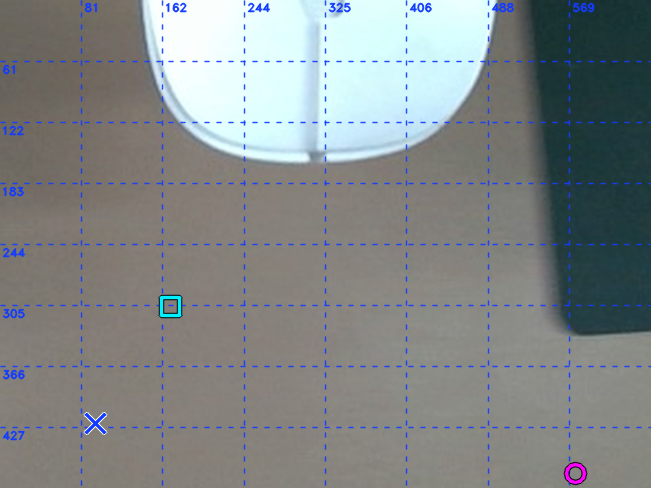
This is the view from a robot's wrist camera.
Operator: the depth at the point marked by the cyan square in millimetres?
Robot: Seen from the camera, the point marked by the cyan square lies at a depth of 287 millimeters.
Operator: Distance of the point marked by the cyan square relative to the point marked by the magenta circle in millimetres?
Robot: The distance from the point marked by the magenta circle to the point marked by the cyan square is 155 millimeters.
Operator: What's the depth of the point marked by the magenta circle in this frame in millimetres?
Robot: The image puts the point marked by the magenta circle at a depth of 313 millimeters.
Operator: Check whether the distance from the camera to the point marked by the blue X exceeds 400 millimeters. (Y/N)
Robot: N
